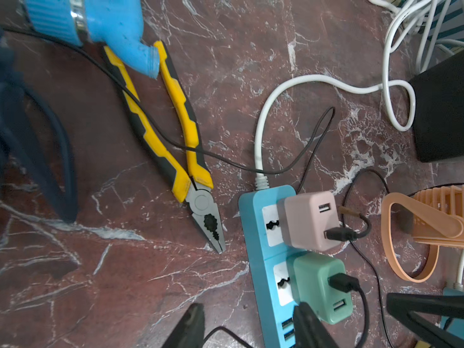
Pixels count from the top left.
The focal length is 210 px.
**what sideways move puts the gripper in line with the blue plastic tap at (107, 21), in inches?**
For the blue plastic tap at (107, 21): 3.8 inches to the left.

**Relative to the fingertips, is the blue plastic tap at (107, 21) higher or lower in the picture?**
The blue plastic tap at (107, 21) is higher in the picture.

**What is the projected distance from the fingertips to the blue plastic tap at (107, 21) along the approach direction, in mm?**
I'd say 119 millimetres.

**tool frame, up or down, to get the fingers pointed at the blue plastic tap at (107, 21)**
In gripper coordinates, pointing straight at the blue plastic tap at (107, 21) requires the gripper to move up.

